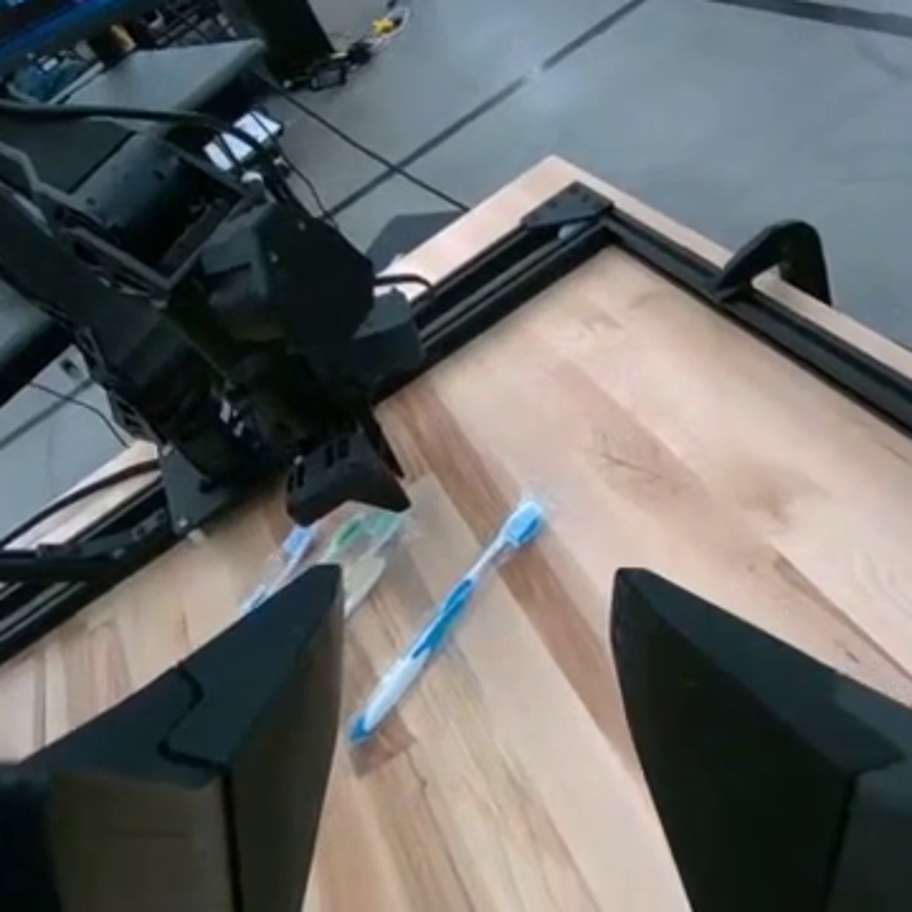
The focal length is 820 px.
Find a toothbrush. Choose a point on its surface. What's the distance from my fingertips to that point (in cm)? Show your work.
Where the fingertips would meet: at (480, 599), depth ≈ 10.9 cm
Toothbrush: at (520, 528), depth ≈ 51.7 cm
Forward = object depth - fingertip depth = 51.7 - 10.9 = 40.8 cm
Right of the fingertips ≈ 6.5 cm
Down from the fingertips ≈ 2.5 cm
Total distance = sqrt(forward^2 + right^2 + down^2) = sqrt(40.8^2 + 6.5^2 + 2.5^2) = 41.4 cm
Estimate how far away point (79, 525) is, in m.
0.77
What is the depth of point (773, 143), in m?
2.11
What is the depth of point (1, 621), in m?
0.71
